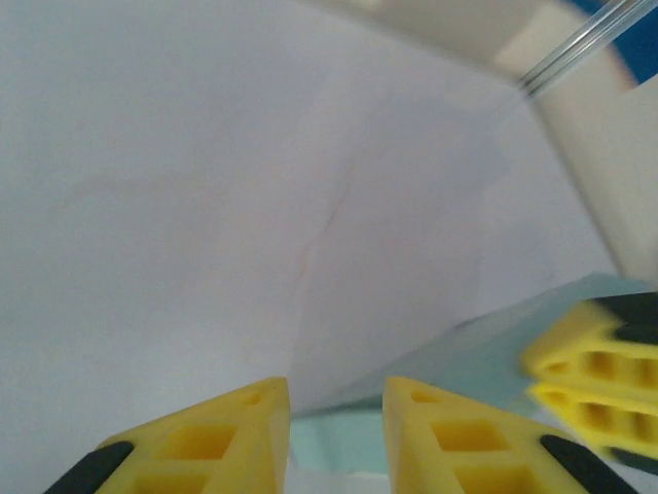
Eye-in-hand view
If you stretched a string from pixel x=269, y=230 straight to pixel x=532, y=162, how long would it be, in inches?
19.1
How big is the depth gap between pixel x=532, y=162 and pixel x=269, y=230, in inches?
12.1
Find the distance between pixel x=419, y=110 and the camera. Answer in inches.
20.0
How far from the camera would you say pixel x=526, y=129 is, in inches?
26.2
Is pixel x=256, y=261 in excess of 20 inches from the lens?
No.
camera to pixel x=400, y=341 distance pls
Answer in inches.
13.0
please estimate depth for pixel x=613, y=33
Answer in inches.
26.8
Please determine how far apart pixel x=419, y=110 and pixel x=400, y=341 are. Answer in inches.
12.2
